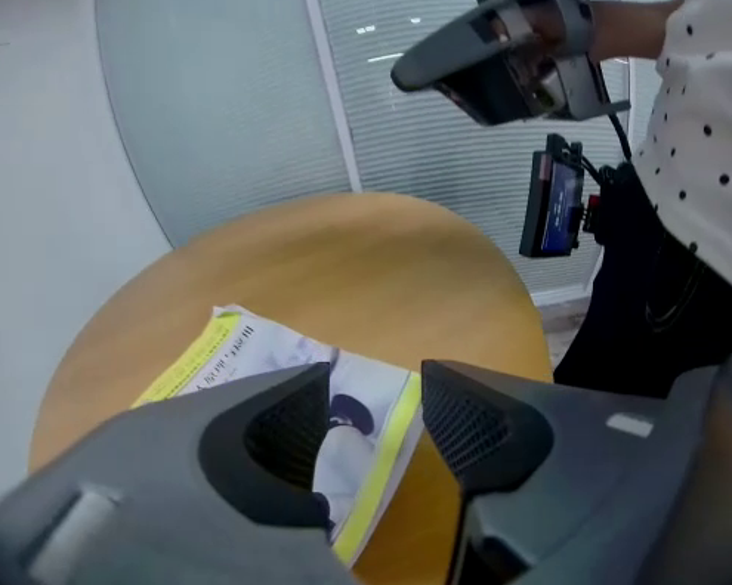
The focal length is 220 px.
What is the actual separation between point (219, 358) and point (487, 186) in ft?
2.873

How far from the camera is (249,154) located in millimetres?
687

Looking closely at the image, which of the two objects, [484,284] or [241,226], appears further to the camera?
[241,226]

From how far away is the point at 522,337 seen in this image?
184mm

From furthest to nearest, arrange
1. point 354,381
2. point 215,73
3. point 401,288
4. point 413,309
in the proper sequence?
point 215,73
point 401,288
point 413,309
point 354,381

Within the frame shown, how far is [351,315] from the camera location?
0.844ft

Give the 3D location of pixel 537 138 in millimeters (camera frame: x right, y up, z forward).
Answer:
(589, 507, 523)

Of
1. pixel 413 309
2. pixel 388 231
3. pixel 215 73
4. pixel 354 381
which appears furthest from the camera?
pixel 215 73

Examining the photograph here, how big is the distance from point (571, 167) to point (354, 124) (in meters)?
0.658

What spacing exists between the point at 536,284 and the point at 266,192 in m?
1.288

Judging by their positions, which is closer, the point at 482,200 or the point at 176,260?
the point at 176,260

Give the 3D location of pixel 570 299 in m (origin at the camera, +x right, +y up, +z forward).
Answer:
(1.079, -0.076, 0.938)

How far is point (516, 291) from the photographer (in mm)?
224

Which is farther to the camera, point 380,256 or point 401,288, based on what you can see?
point 380,256

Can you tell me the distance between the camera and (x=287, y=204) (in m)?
0.693

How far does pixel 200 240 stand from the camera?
642mm

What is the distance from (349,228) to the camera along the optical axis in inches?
17.06

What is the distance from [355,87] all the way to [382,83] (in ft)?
0.280

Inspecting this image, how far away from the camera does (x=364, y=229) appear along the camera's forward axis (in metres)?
0.417

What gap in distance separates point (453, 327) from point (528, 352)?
2.92 inches

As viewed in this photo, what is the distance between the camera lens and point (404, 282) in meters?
0.279

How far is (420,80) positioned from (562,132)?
85.3 centimetres

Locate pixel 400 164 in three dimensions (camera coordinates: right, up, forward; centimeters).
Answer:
(11.5, 43.3, 67.1)
